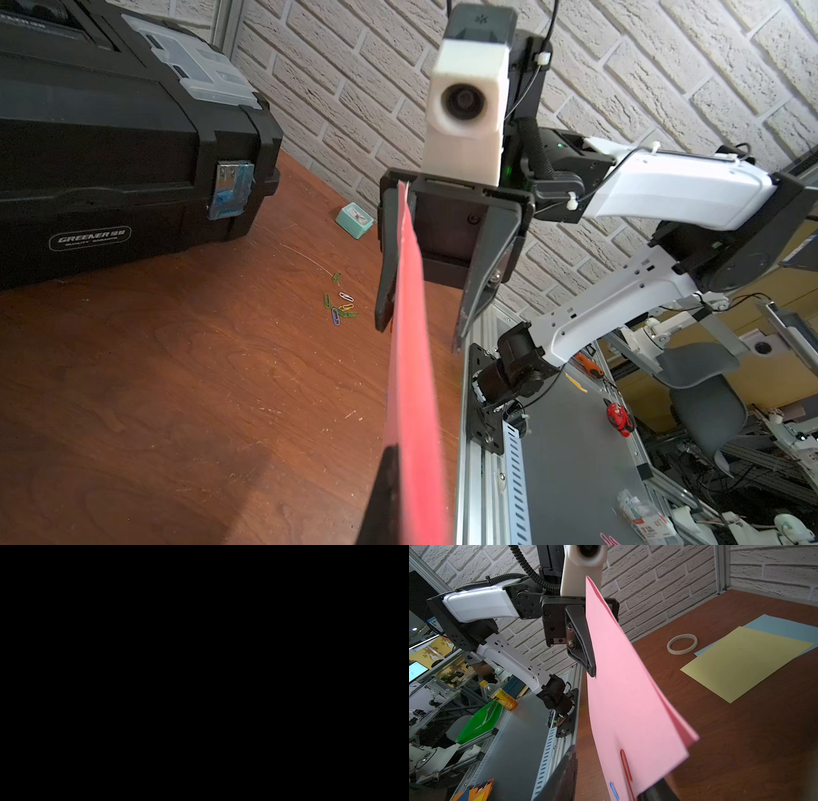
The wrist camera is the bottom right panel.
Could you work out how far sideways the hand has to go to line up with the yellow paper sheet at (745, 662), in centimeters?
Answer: Right: 32.7cm
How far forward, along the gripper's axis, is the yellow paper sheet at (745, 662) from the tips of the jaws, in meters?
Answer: 0.252m
